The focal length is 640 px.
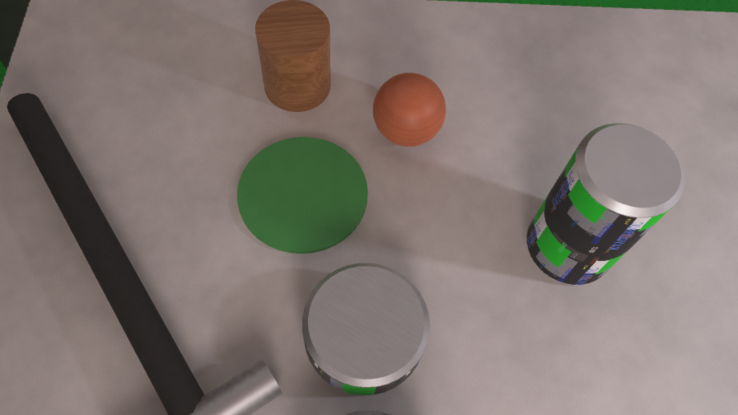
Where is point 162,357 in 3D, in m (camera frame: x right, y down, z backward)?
(-0.134, 0.097, -0.418)

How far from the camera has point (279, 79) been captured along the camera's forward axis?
50.6 cm

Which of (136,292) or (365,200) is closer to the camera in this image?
(136,292)

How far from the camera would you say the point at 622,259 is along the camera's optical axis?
0.49 metres

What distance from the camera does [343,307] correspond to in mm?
429

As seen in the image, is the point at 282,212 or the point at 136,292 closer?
the point at 136,292

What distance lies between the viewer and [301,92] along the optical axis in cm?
51.8

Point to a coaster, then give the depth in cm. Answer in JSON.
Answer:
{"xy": [302, 195], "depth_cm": 50.0}

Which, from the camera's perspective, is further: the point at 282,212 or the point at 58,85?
the point at 58,85

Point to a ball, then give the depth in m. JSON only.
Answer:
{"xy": [409, 109], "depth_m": 0.483}

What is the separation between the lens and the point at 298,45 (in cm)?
48.4

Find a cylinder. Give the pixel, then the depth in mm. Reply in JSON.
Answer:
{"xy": [294, 54], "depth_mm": 480}

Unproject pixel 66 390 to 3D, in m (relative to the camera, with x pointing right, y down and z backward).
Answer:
(-0.202, 0.122, -0.430)

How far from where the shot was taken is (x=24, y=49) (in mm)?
557

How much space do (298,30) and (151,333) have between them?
245 mm

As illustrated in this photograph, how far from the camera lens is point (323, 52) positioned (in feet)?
1.62

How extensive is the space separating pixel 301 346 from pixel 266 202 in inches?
4.52

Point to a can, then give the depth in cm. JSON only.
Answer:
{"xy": [604, 202], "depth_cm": 37.8}

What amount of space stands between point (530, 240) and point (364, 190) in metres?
0.13

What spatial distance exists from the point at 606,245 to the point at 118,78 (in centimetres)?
41.2

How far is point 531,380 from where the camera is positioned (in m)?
0.45
